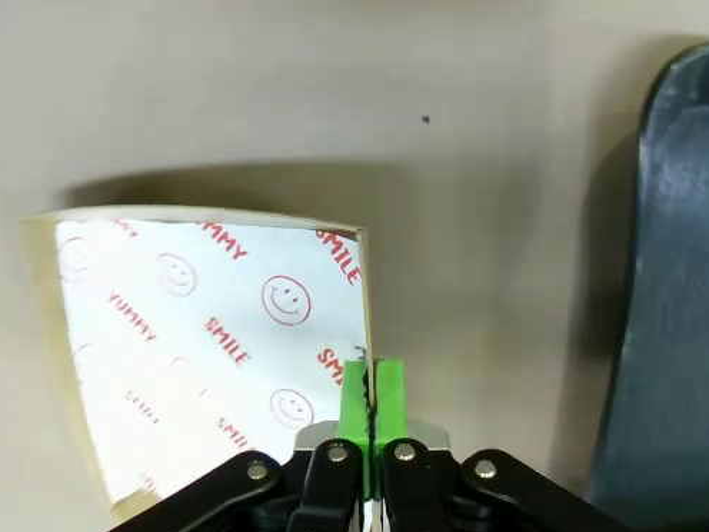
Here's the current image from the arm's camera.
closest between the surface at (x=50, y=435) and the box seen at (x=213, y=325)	The box seen at (x=213, y=325).
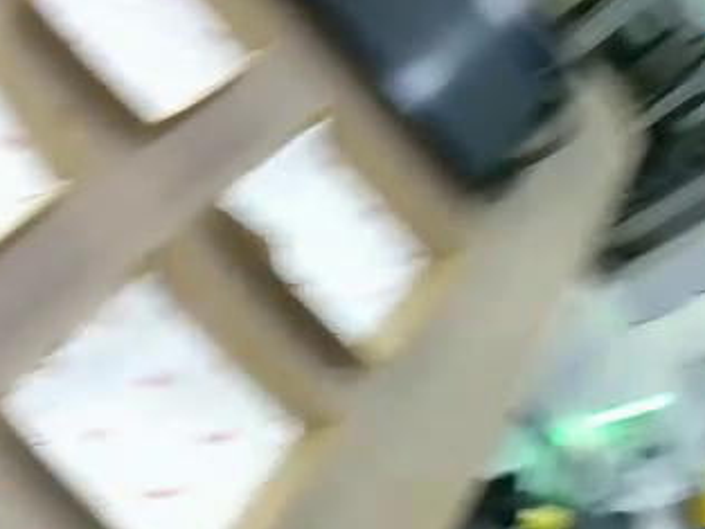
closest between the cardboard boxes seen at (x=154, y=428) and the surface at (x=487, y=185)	The cardboard boxes seen at (x=154, y=428).
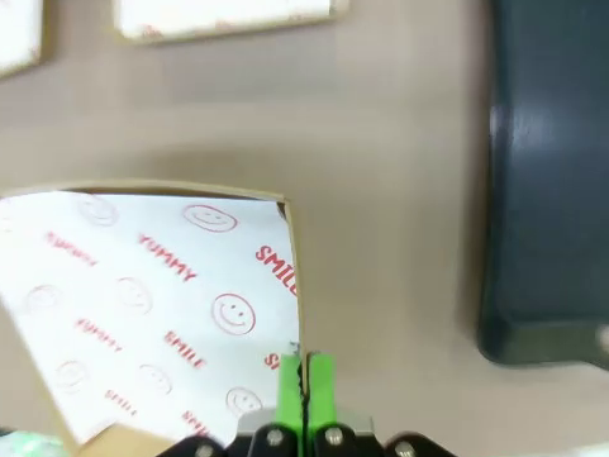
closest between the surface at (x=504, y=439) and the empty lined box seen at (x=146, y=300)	The empty lined box seen at (x=146, y=300).
